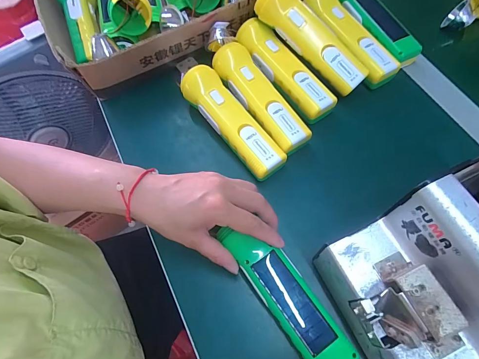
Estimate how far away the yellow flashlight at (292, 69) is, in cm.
39.3
